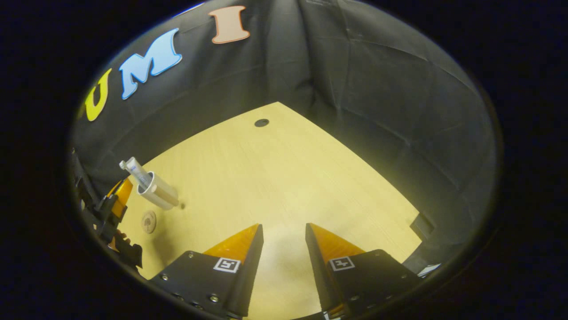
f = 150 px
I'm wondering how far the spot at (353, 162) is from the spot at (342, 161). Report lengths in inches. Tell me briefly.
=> Estimated: 1.2 in.
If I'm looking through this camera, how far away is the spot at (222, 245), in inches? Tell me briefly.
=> About 3.6 in.
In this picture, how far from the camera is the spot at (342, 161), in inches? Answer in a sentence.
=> The depth is 14.4 in.
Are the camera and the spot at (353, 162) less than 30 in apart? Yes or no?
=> Yes.
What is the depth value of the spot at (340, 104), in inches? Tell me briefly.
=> Looks like 19.7 in.
